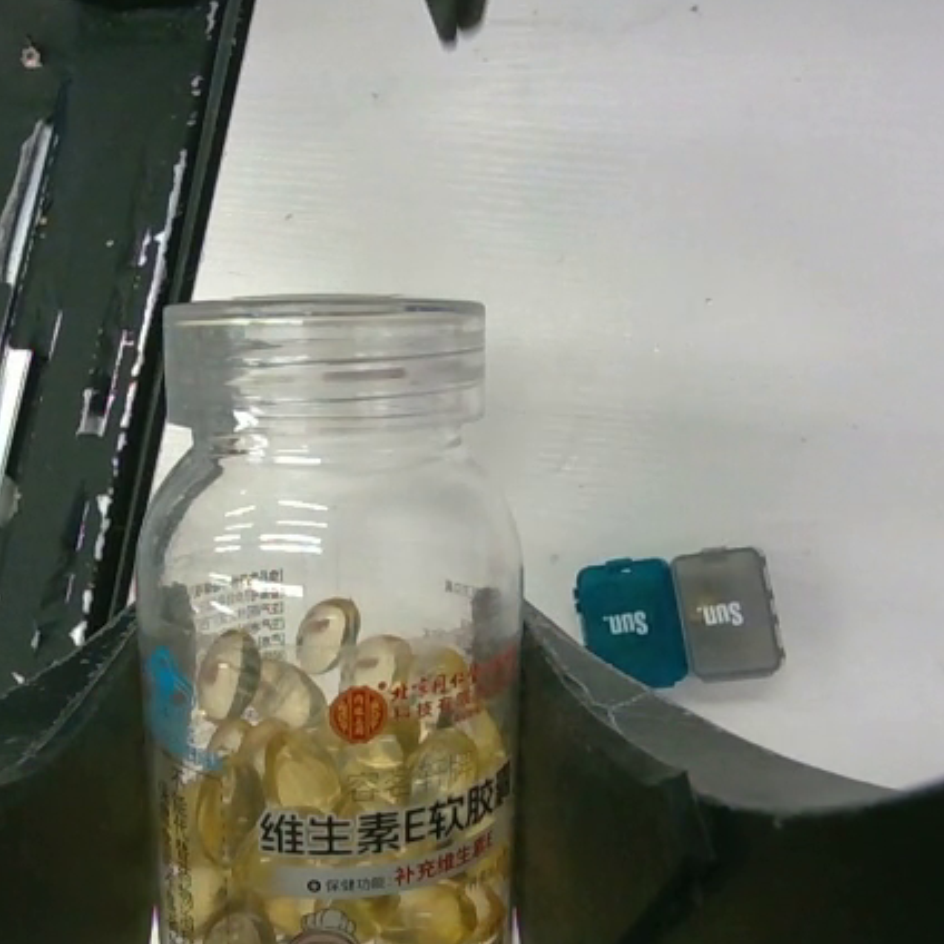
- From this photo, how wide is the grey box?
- 2.8cm.
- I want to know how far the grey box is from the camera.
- 26.6cm.
